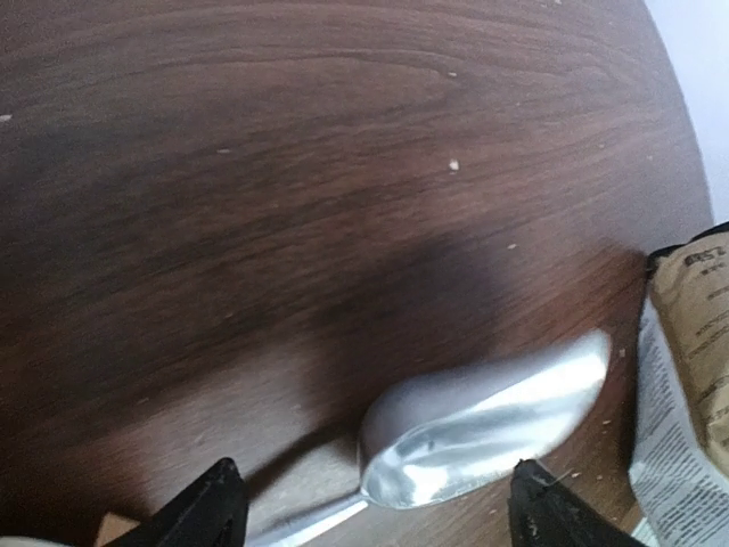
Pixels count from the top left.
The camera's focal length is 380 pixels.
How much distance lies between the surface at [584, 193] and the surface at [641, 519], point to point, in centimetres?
37.7 cm
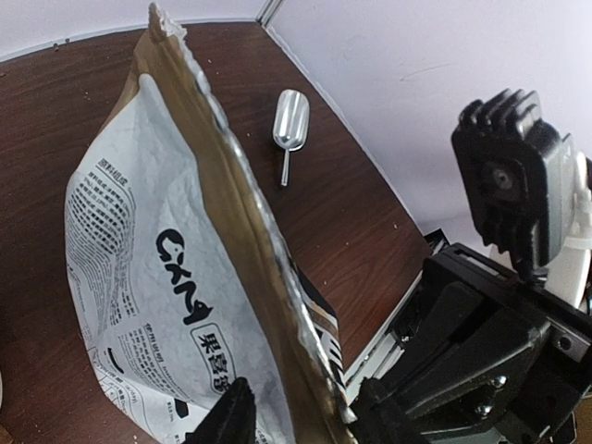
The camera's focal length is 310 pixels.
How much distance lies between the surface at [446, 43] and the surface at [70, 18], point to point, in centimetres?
68.7 cm
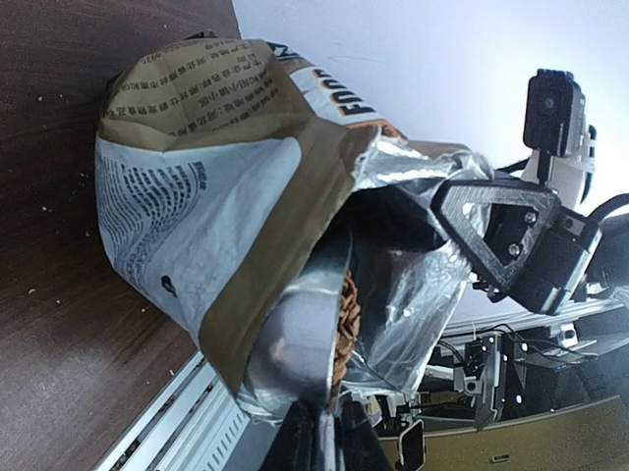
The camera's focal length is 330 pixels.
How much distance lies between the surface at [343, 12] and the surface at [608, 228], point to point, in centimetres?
61.0 cm
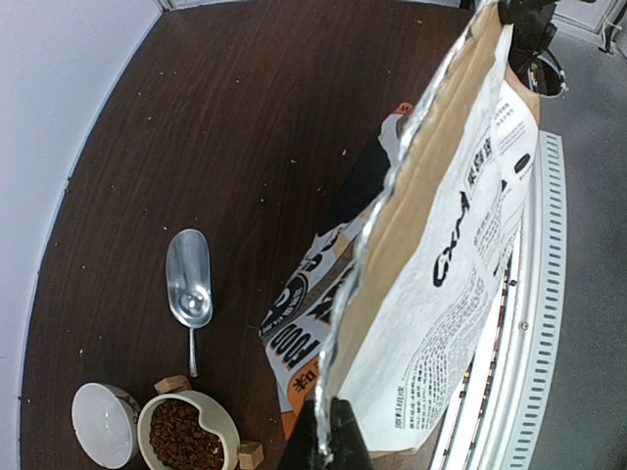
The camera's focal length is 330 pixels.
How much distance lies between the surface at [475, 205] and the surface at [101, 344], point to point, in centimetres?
51.6 cm
